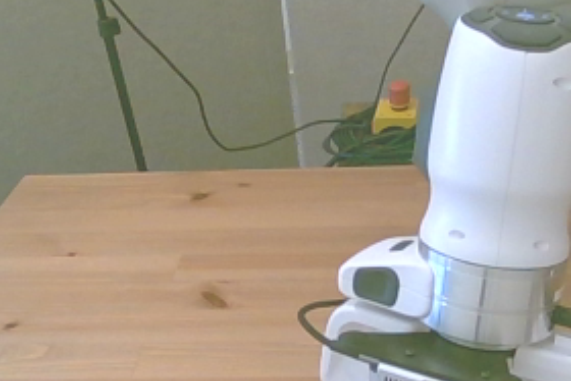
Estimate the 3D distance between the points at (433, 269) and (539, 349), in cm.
7.6
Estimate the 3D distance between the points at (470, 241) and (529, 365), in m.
0.09
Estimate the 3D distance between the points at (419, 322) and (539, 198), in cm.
11.2
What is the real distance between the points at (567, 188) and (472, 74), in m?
0.08
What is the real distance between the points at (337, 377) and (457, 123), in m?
0.20
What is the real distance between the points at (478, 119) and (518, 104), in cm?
2.2
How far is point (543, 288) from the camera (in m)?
0.44
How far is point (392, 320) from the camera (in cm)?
48.1
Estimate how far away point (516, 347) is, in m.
0.46
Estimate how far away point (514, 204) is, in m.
0.42
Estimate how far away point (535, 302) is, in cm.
44.1
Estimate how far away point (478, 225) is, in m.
0.43
